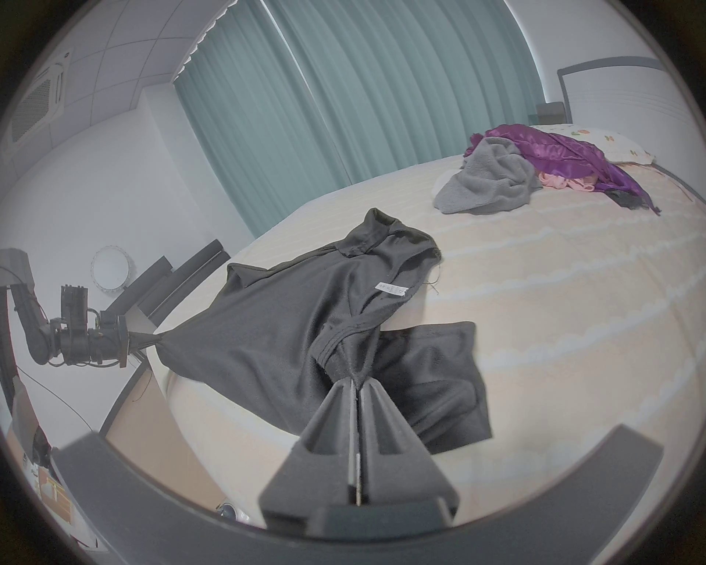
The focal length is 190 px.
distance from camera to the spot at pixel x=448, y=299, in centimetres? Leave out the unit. 18.0
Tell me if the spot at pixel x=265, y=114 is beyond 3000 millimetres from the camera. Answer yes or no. no
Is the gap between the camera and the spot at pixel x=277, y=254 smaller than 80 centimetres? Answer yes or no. yes
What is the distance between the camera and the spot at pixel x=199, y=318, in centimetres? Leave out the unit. 34.7
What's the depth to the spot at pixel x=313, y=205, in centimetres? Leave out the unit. 114.5
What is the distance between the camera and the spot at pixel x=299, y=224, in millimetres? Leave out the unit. 780
